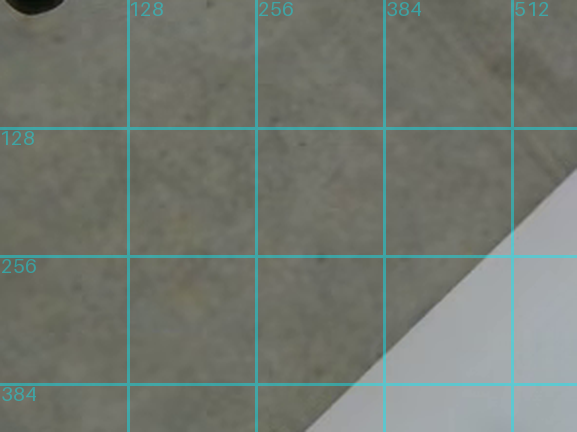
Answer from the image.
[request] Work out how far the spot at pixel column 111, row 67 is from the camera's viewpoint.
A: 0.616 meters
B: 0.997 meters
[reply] A: 0.616 meters
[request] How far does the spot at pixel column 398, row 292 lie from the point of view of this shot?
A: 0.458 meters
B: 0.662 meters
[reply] B: 0.662 meters
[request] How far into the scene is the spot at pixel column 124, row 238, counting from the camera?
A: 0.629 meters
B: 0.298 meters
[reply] A: 0.629 meters
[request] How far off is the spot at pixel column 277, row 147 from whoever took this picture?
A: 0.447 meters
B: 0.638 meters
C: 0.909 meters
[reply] B: 0.638 meters
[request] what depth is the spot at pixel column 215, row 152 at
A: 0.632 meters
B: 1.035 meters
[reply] A: 0.632 meters
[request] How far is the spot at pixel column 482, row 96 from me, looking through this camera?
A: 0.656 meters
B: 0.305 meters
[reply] A: 0.656 meters
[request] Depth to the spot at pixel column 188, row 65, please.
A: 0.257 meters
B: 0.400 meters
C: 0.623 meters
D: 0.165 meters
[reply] C: 0.623 meters
